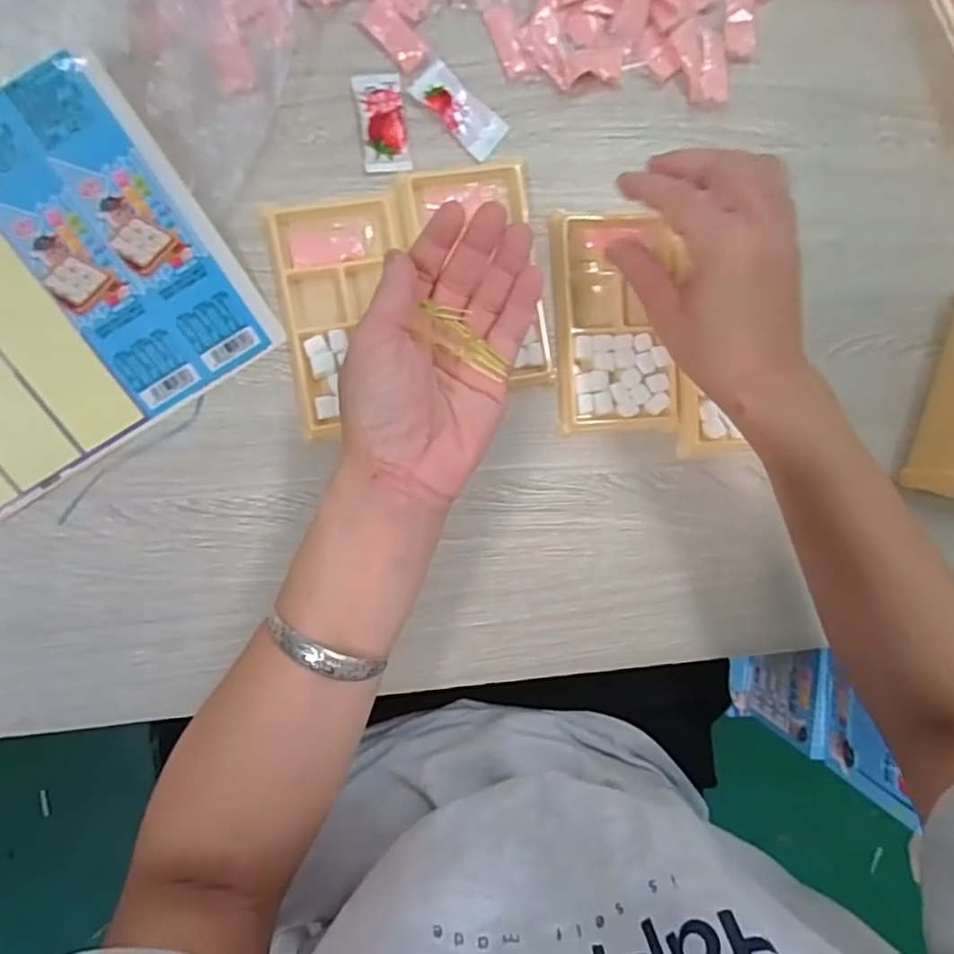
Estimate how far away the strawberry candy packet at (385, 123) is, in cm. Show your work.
Edge pixels: (374, 73), (388, 173)
True size ≈ 5.9 cm
Size in pixels = √((388 − 374)² + (173 − 73)²) = 101 px
Focal length ≈ 640 px
Distance from the camera = focal length × true size ÷ size in pixels = 640 × 5.9 ÷ 101 = 37.4 cm
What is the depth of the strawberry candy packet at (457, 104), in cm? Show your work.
Edge pixels: (420, 72), (496, 148)
True size ≈ 6.3 cm
Size in pixels = √((496 − 420)² + (148 − 72)²) = 107 px
Distance from the camera = focal length × true size ÷ size in pixels = 640 × 6.3 ÷ 107 = 37.7 cm
